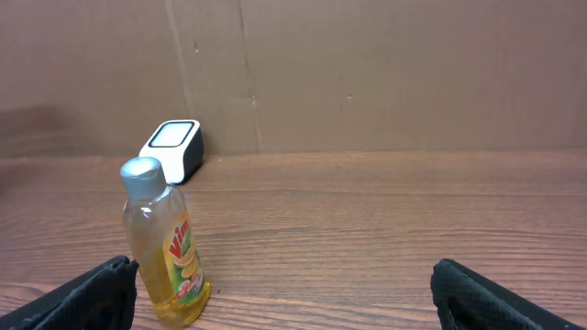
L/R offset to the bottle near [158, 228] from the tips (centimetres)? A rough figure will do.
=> left 11 centimetres
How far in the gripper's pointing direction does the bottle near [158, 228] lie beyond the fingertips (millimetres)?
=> about 129 millimetres
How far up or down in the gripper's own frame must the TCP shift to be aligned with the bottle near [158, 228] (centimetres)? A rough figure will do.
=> down 8 centimetres
